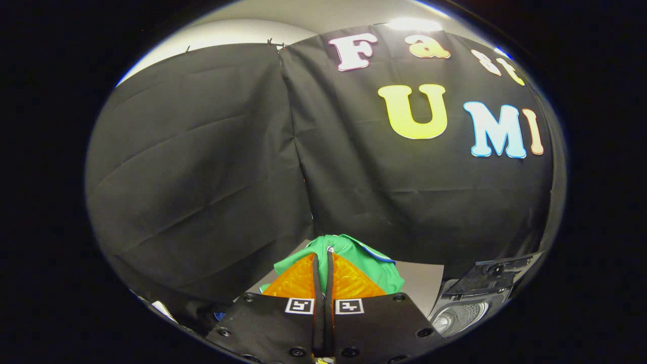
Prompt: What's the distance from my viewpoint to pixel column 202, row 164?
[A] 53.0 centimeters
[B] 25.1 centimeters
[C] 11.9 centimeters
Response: A

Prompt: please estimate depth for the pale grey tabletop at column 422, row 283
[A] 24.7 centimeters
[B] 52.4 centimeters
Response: A

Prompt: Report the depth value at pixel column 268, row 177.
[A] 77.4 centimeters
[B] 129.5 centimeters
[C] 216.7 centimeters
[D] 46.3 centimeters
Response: A

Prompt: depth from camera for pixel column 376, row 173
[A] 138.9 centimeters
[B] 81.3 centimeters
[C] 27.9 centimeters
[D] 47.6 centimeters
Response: B

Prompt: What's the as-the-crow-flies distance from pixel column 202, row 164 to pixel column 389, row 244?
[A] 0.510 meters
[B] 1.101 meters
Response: B

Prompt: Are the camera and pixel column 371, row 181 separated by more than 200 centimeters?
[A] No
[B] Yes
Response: A

